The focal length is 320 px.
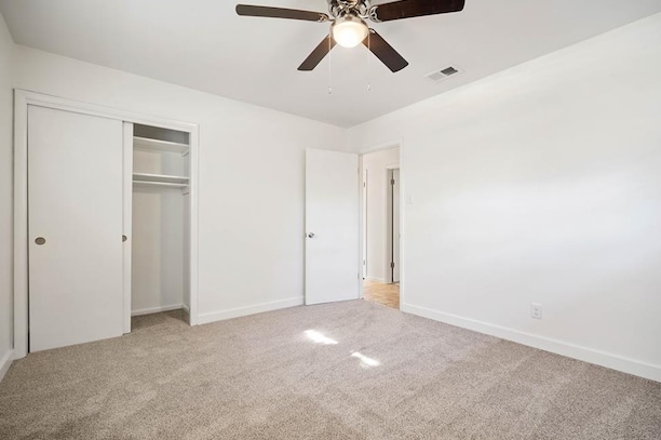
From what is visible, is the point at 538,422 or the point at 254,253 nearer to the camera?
the point at 538,422

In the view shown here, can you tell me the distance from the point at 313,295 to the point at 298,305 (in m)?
0.22

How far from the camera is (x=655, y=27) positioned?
2.09 meters

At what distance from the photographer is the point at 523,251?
273cm

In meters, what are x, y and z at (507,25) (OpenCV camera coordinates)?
(1.22, -1.35, 2.18)

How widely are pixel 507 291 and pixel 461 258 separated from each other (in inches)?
20.0

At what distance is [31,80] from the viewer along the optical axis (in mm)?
2574

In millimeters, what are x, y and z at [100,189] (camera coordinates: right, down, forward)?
(-2027, -267, 2861)

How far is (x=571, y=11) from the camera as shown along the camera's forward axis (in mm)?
2028

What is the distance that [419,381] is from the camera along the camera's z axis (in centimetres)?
209

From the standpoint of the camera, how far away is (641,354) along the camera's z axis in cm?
213

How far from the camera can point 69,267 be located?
274 centimetres

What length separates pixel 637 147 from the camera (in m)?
2.16

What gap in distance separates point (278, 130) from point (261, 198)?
87cm

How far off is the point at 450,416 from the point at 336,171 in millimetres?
3124

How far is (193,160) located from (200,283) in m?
1.27

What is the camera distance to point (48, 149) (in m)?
2.65

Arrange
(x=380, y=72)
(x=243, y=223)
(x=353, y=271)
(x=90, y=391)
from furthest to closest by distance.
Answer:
(x=353, y=271), (x=243, y=223), (x=380, y=72), (x=90, y=391)

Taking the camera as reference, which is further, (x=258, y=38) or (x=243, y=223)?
(x=243, y=223)

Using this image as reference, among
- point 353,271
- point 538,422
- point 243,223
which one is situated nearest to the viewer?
point 538,422

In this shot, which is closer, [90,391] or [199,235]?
[90,391]

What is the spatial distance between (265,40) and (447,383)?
2.73 metres

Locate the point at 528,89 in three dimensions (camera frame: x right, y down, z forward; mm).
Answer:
(1695, -1117, 2687)
